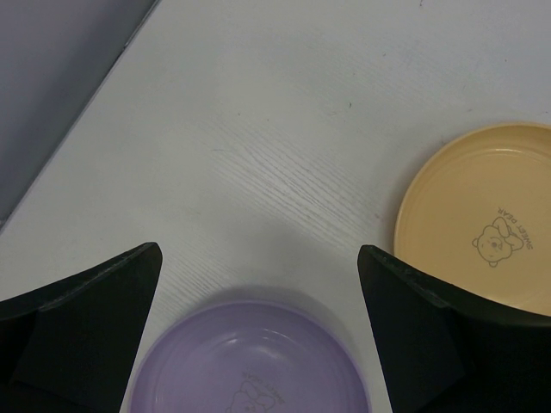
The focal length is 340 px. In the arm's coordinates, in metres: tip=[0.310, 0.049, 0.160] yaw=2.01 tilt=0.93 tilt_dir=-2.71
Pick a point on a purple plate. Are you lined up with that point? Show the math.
Purple plate: pixel (244, 356)
Spot straight below the gripper: (264, 239)
Offset right in the picture ≈ -0.017 m
Offset up in the picture ≈ -0.102 m
Picture right, in the arm's axes = (cos(yaw), sin(yaw)) = (cos(2.01), sin(2.01)) = (-0.425, 0.905)
Picture up, in the arm's axes = (-sin(yaw), cos(yaw)) = (-0.905, -0.425)
Move = offset right · picture right + offset up · picture up = -0.017 · (-0.425, 0.905) + (-0.102) · (-0.905, -0.425) = (0.100, 0.028) m
New position = tip + move = (0.310, 0.049) + (0.100, 0.028) = (0.410, 0.077) m
Distance to move = √(0.100² + 0.028²) = 0.104 m
Lined up (within 0.02 m)? 0.104 ≥ 0.02, so no
